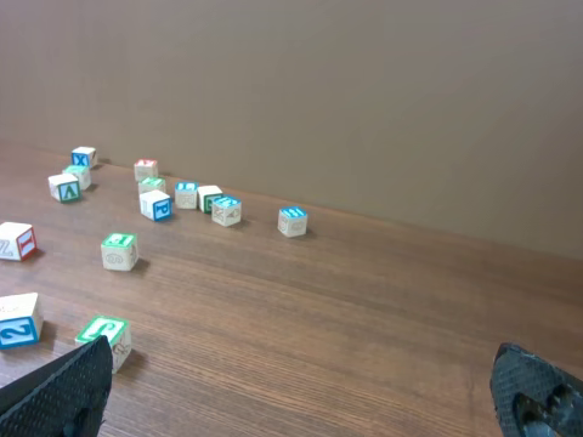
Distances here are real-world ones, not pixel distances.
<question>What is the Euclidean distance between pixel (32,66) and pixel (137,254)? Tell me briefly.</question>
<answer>Close to 18.7 inches.</answer>
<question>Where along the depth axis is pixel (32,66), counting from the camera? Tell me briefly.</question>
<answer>Roughly 27.6 inches.</answer>
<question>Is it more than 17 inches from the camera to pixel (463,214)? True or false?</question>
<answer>true</answer>
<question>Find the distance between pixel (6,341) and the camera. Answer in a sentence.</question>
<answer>I'd estimate 12.8 inches.</answer>
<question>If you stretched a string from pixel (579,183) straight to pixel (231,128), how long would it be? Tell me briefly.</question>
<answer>Close to 20.4 inches.</answer>
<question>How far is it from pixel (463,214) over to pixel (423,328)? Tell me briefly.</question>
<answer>About 10.3 inches, straight-line.</answer>
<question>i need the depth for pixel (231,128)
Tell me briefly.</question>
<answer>Approximately 25.3 inches.</answer>
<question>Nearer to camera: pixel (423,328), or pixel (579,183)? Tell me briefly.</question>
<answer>Should be pixel (423,328).</answer>
